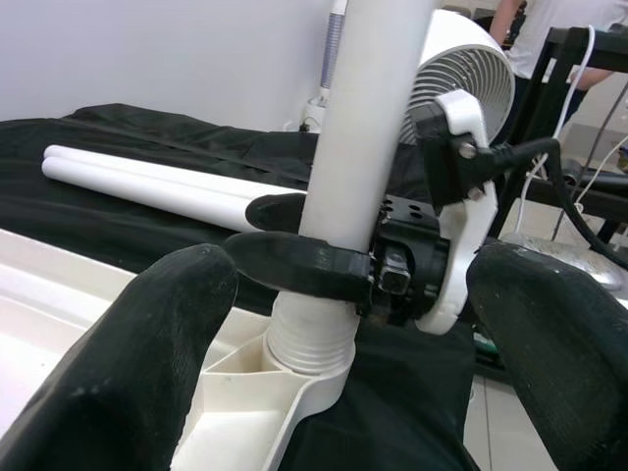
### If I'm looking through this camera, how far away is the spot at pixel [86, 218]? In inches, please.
12.9 in

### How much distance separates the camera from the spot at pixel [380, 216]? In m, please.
0.194 m

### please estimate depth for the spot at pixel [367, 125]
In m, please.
0.167 m

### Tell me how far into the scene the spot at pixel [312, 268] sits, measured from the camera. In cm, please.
17.0 cm

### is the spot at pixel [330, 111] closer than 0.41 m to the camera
yes

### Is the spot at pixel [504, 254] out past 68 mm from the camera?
yes

